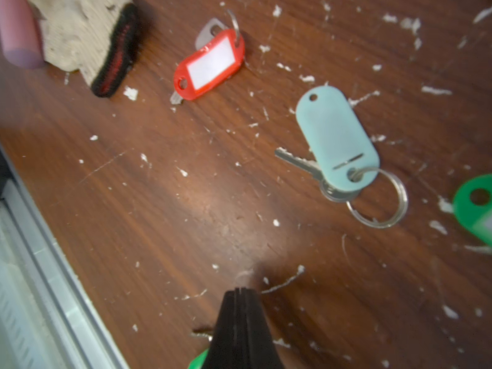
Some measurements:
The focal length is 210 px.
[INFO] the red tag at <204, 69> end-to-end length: 5 cm
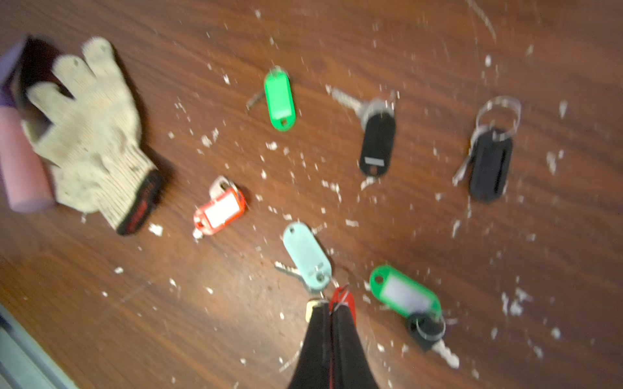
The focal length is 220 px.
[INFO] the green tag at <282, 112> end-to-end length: 5 cm
